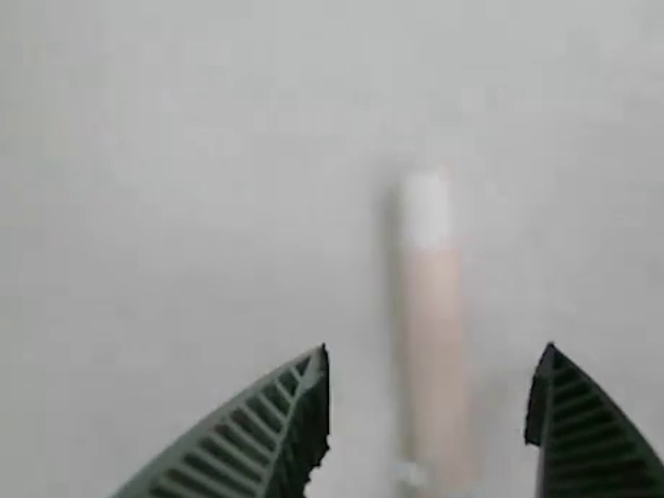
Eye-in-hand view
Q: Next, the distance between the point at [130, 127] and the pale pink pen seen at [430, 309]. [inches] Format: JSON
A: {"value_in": 4}
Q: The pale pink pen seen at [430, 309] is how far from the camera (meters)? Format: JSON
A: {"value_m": 0.16}
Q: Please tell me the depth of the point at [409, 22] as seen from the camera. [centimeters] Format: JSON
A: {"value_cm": 15}
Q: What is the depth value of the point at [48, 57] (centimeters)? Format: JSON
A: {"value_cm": 18}
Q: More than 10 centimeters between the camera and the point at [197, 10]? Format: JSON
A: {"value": true}
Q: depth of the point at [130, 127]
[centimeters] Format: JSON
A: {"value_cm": 18}
